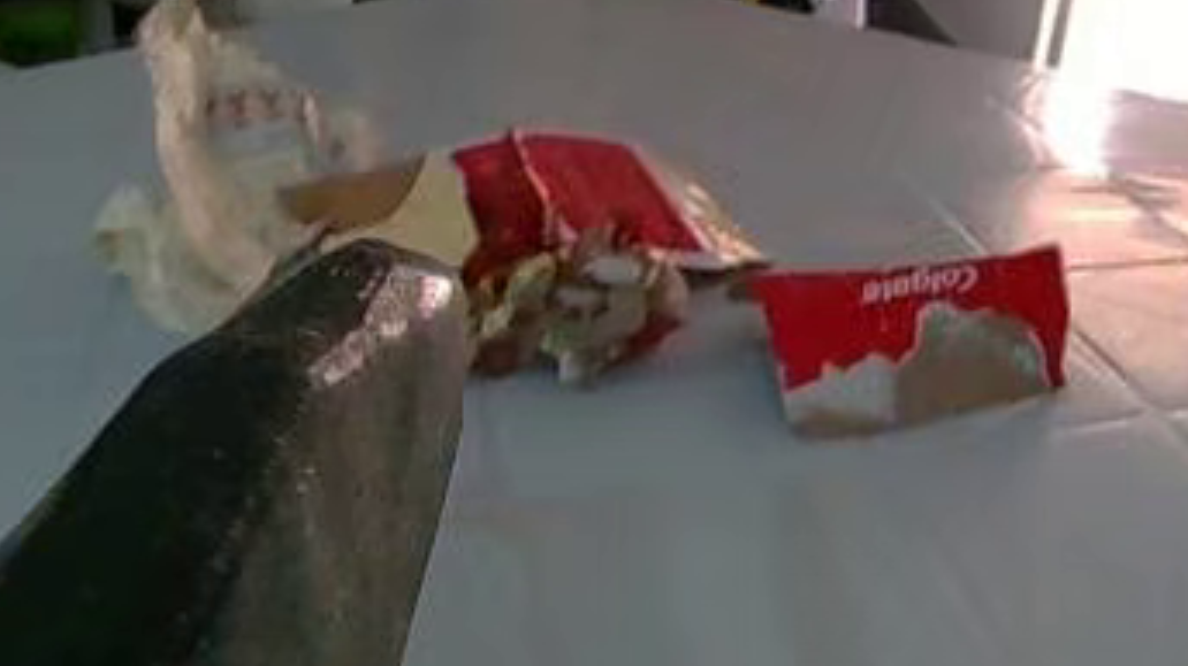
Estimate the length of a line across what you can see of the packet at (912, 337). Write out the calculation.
Real span ~ 5.0 cm
Endpoints: (906, 267), (921, 422)
Span in the image = sqrt((921 - 906)**2 + (422 - 267)**2) = 156 px
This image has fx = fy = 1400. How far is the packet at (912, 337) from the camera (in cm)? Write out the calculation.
Distance = focal length * real span / span in the image = 1400 * 5.0 / 156 = 44.9 cm
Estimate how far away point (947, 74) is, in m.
0.903
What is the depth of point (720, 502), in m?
0.384
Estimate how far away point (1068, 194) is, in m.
0.698
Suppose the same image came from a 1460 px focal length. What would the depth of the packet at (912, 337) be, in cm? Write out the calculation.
Distance = focal length * real span / span in the image = 1460 * 5.0 / 156 = 46.8 cm
